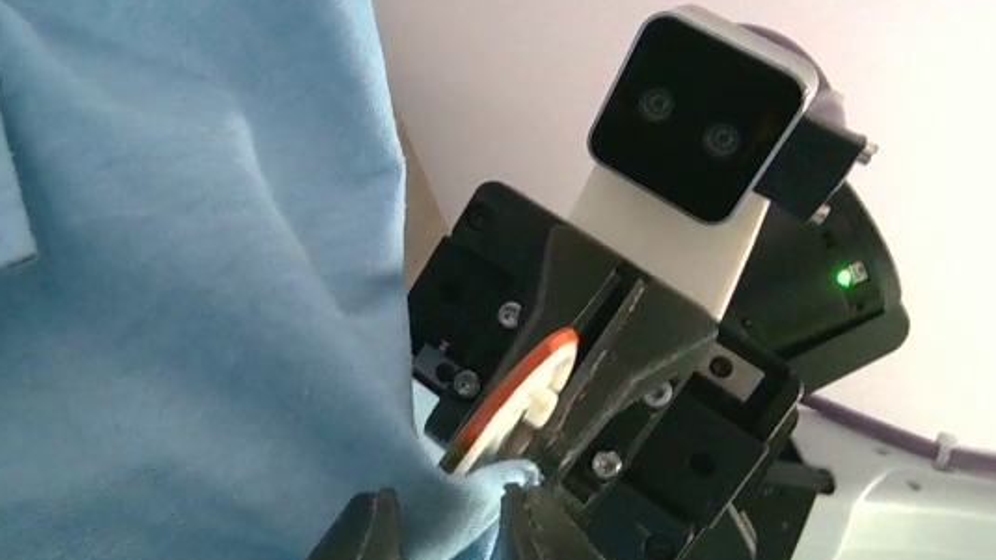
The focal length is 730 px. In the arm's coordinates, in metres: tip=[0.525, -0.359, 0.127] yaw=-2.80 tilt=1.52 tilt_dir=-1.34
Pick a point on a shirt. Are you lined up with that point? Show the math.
Shirt: pixel (127, 345)
Going straight down, the gripper lands at: (433, 538)
Gap right in the image: about -0.021 m
Gap up in the image: about 0.048 m
Image right, in the arm's axes = (cos(yaw), sin(yaw)) = (cos(-2.80), sin(-2.80)) = (-0.942, -0.335)
Image up, in the arm's axes = (-sin(yaw), cos(yaw)) = (0.335, -0.942)
Move = gap right * image right + gap up * image up = -0.021 * (-0.942, -0.335) + 0.048 * (0.335, -0.942) = (0.036, -0.038) m
Goal = tip + move = (0.525, -0.359) + (0.036, -0.038) = (0.561, -0.397) m
Length of the move = sqrt(0.036^2 + (-0.038)^2) = 0.052 m
Lined up (within 0.02 m)? 0.052 >= 0.02, so no
